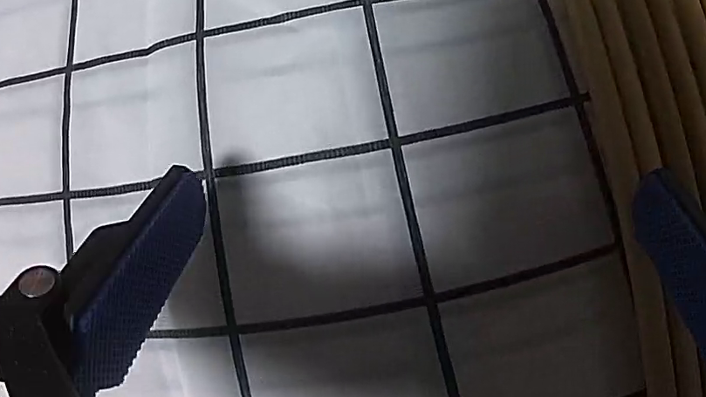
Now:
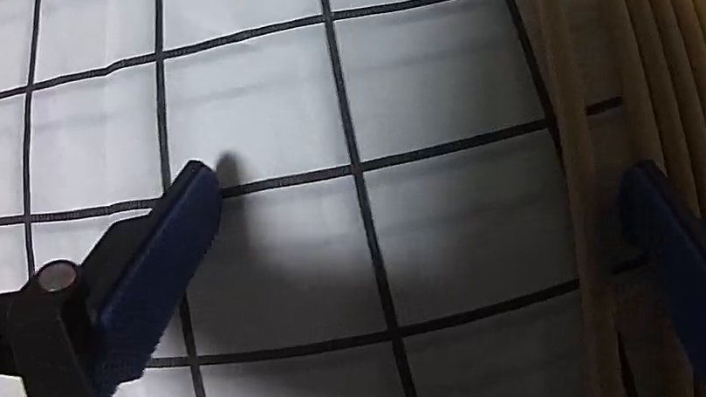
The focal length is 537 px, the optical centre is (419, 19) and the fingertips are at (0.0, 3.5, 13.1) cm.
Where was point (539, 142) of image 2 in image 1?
[565, 118]
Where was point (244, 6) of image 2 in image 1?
out of view
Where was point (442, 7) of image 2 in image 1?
out of view
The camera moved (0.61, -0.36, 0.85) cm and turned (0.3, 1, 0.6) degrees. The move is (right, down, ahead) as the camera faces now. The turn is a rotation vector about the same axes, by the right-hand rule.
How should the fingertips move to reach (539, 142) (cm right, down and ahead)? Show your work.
In image 1: (565, 118)
Lens distortion: small
Without the rotation = (565, 118) rotated by (-0.3, -1, -0.6) degrees = (556, 119)
Shift in y = 119 - 142 = -23 px
Pixels from centre = 119 - 19 = 100 px
Depth = (focal length × move down - pixels from centre × move ahead) / shift = (537 × (-0.36) - 100 × 0.85) / (-23) = (-193.32 - 85) / (-23) = -278.32 / (-23) = 12.1 cm
Right of the camera ≈ 2.8 cm
Down from the camera ≈ 2.9 cm
Offset = (right, down, depth) - fingertips = (2.8, 2.9, 12.1) - (0.0, 3.5, 13.1) = (2.8, -0.6, -1.0) cm
Between the fingers? maybe
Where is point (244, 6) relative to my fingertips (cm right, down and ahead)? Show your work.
In image 1: out of view, so can't triangulate
Depth ≈ 13.8 cm
Right of the camera ≈ -4.7 cm
Down from the camera ≈ -0.3 cm
Offset = (right, down, depth) - fingertips = (-4.7, -0.3, 13.8) - (0.0, 3.5, 13.1) = (-4.7, -3.8, 0.7) cm
Between the fingers? no
